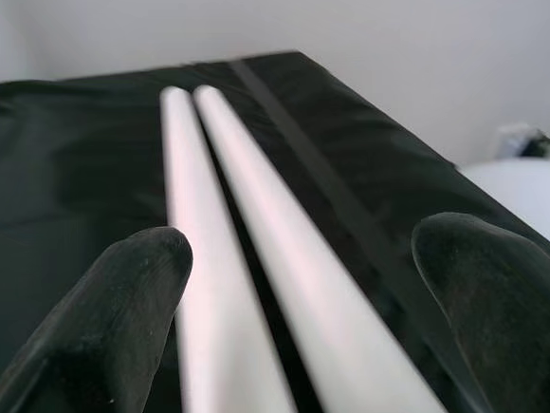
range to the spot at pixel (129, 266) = 0.075 m.
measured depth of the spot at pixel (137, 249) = 0.081 m.
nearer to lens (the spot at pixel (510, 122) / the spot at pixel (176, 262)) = The spot at pixel (176, 262).
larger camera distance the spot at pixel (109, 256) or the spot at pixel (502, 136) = The spot at pixel (502, 136).
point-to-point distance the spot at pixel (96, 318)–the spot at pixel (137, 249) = 0.022 m.
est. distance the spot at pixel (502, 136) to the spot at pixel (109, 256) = 0.981 m.
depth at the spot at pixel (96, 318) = 0.061 m.
